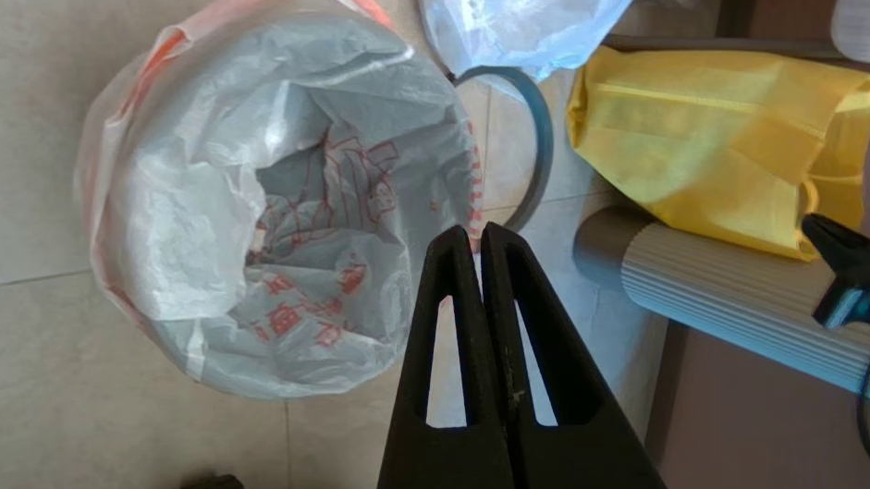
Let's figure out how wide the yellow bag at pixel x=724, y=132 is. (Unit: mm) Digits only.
228
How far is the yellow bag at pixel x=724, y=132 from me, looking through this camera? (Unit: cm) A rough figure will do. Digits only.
71
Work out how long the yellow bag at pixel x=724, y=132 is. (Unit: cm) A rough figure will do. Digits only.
36
